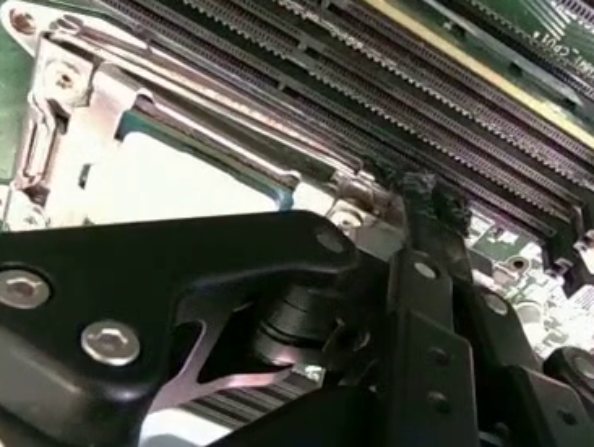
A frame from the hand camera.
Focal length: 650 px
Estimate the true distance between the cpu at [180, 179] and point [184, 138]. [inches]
I get 0.4 in.
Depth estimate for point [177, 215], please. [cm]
16.2 cm or so.
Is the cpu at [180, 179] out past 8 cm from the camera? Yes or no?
yes
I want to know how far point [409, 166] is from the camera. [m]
Depth: 0.146 m.
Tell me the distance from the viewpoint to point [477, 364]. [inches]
4.1 in.
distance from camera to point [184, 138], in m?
Approximately 0.152 m.
